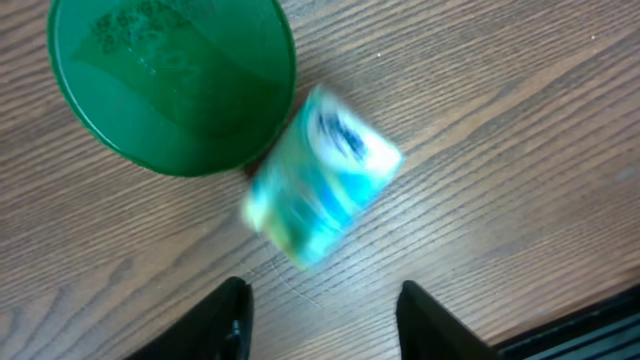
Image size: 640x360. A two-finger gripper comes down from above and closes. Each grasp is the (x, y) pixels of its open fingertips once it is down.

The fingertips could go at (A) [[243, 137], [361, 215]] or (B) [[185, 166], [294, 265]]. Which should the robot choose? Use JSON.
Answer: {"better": "A", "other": "slips"}

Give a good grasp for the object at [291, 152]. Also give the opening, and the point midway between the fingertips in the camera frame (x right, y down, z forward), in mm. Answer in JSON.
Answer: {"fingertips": [[254, 227], [383, 125]], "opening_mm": 90, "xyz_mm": [-3, -1, 176]}

